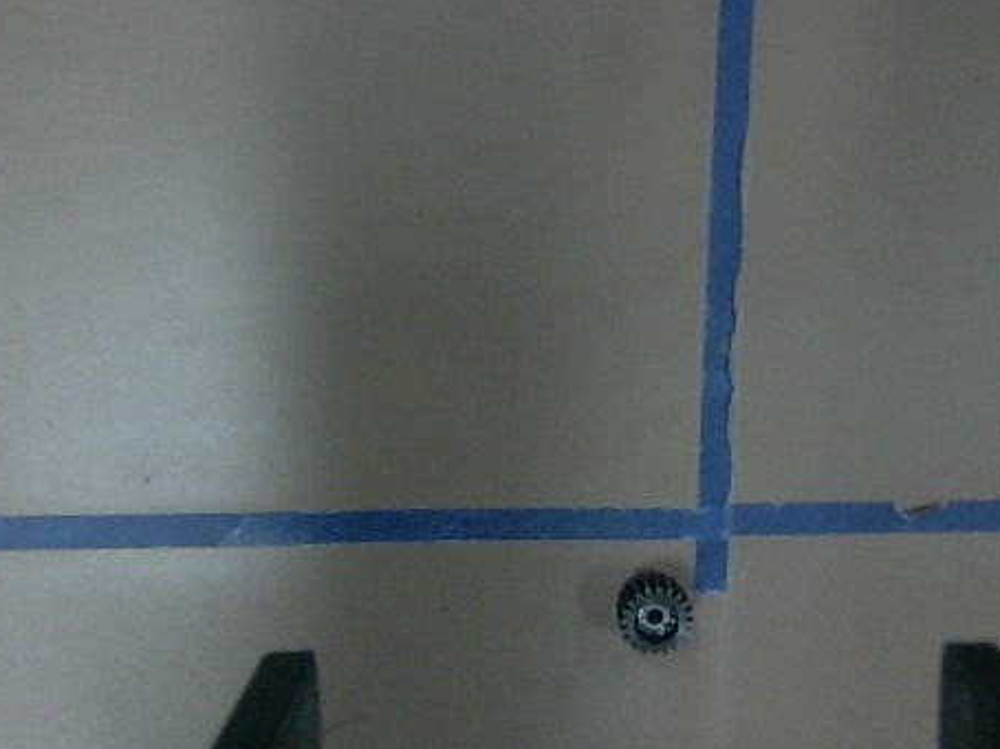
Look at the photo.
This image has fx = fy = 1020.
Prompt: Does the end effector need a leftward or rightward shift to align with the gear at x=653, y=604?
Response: Hmm, right.

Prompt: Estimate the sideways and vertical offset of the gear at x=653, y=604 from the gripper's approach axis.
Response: Go 1.9cm right and 4.7cm down.

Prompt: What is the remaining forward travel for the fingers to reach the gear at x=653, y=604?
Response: That'd be 13.4cm.

